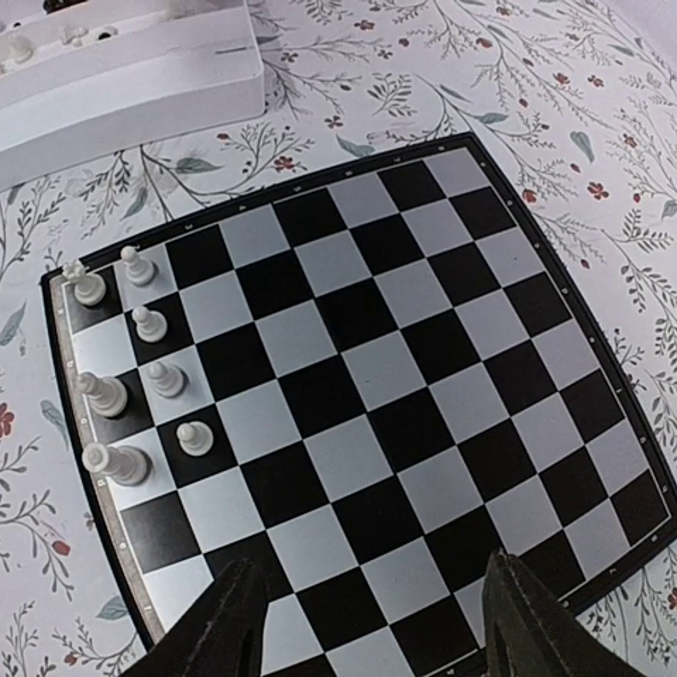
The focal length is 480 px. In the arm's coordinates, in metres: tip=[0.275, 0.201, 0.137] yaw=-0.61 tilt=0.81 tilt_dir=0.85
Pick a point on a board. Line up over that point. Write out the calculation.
Board: pixel (409, 388)
Spot straight below the gripper: (344, 545)
Error right in the image ≈ 0.032 m
Error up in the image ≈ 0.073 m
Image right, in the arm's axes = (cos(yaw), sin(yaw)) = (cos(-0.61), sin(-0.61)) = (0.820, -0.573)
Image up, in the arm's axes = (-sin(yaw), cos(yaw)) = (0.573, 0.820)
Move = error right × image right + error up × image up = 0.032 × (0.820, -0.573) + 0.073 × (0.573, 0.820) = (0.068, 0.042) m
New position = tip + move = (0.275, 0.201) + (0.068, 0.042) = (0.343, 0.243) m
Distance to move = √(0.068² + 0.042²) = 0.080 m
Lined up before the move (within 0.02 m)? 0.080 ≥ 0.02, so no
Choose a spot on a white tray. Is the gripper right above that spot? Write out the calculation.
White tray: pixel (171, 76)
Spot straight below the gripper: (344, 545)
Error right in the image ≈ -0.131 m
Error up in the image ≈ 0.313 m
Image right, in the arm's axes = (cos(yaw), sin(yaw)) = (cos(-0.61), sin(-0.61)) = (0.820, -0.573)
Image up, in the arm's axes = (-sin(yaw), cos(yaw)) = (0.573, 0.820)
Move = error right × image right + error up × image up = -0.131 × (0.820, -0.573) + 0.313 × (0.573, 0.820) = (0.072, 0.332) m
New position = tip + move = (0.275, 0.201) + (0.072, 0.332) = (0.347, 0.533) m
Distance to move = √(0.072² + 0.332²) = 0.340 m
Lined up (within 0.02 m)? 0.340 ≥ 0.02, so no
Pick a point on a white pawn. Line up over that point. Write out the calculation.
White pawn: pixel (196, 436)
Spot straight below the gripper: (344, 545)
Error right in the image ≈ -0.066 m
Error up in the image ≈ 0.048 m
Image right, in the arm's axes = (cos(yaw), sin(yaw)) = (cos(-0.61), sin(-0.61)) = (0.820, -0.573)
Image up, in the arm's axes = (-sin(yaw), cos(yaw)) = (0.573, 0.820)
Move = error right × image right + error up × image up = -0.066 × (0.820, -0.573) + 0.048 × (0.573, 0.820) = (-0.027, 0.077) m
New position = tip + move = (0.275, 0.201) + (-0.027, 0.077) = (0.248, 0.278) m
Distance to move = √((-0.027)² + 0.077²) = 0.082 m
Lined up before the move (within 0.02 m)? 0.082 ≥ 0.02, so no
